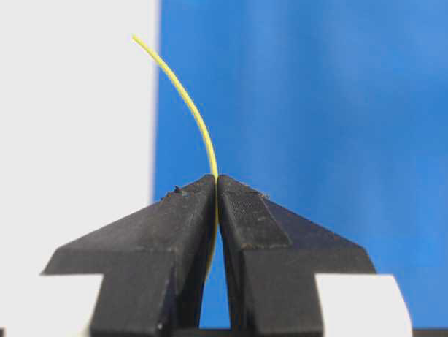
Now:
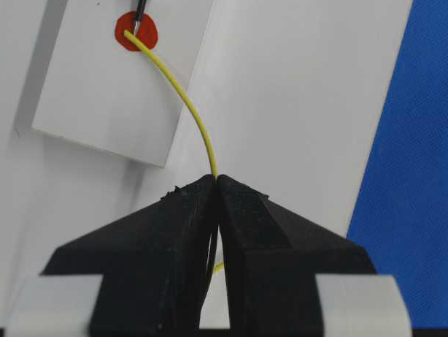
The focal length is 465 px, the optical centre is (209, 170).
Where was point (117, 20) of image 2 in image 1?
out of view
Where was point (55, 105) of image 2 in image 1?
out of view
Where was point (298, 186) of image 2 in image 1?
[101, 183]
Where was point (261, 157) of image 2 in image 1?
[65, 166]
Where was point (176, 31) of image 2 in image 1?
out of view
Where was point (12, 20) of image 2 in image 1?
out of view
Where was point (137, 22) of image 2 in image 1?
out of view
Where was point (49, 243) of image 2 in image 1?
out of view
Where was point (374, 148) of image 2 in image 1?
[162, 143]
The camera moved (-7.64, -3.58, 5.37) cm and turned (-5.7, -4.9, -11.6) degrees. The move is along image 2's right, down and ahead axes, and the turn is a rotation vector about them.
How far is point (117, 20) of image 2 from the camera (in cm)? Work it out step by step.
Same point in image 1: out of view, so can't triangulate
Depth by eye ≈ 18.1 cm
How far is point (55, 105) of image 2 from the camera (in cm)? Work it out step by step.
Same point in image 1: out of view, so can't triangulate
Depth by eye ≈ 18.1 cm
